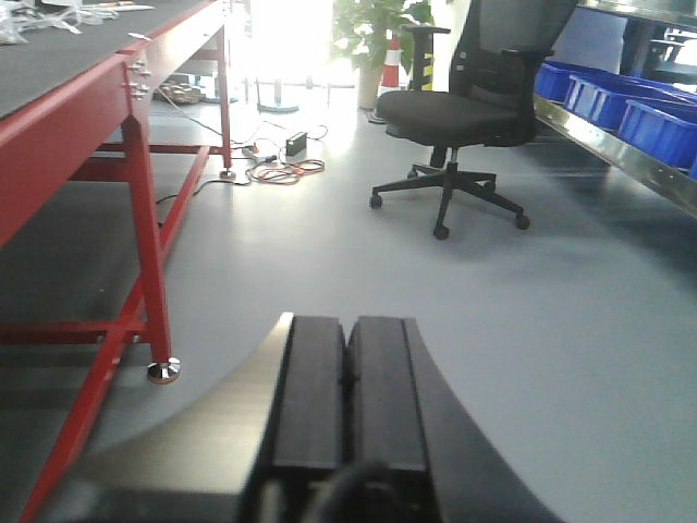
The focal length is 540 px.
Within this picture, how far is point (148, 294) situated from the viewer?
1.43 metres

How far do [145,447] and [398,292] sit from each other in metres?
1.59

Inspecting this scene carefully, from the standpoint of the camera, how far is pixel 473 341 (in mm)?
1496

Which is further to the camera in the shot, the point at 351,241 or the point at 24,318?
the point at 351,241

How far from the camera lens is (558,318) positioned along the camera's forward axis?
5.333ft

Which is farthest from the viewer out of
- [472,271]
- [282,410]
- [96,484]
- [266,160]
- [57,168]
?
[266,160]

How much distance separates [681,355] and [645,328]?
4.83 inches

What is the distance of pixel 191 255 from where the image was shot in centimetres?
191.0

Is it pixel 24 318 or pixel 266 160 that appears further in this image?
pixel 266 160

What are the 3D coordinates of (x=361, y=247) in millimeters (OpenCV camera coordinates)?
(91, 37, 1932)

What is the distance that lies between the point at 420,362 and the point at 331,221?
207.7cm

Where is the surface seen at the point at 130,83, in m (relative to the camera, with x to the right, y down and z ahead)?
(-0.389, -0.292, 1.024)

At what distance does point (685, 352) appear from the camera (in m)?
1.55

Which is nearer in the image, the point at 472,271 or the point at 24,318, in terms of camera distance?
the point at 24,318

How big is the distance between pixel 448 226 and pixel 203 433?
2.04 metres

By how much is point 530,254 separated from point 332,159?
127.7 centimetres

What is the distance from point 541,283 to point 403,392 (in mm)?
1905

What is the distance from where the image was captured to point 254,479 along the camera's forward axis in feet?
0.23

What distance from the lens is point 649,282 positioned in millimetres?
1989

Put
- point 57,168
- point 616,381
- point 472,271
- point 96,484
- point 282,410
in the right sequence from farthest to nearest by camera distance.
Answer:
point 472,271 → point 616,381 → point 57,168 → point 282,410 → point 96,484

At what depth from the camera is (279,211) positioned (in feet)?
7.43

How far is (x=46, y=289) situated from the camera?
161.2cm

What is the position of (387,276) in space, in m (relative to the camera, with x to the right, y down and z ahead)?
(0.167, 0.126, 1.748)
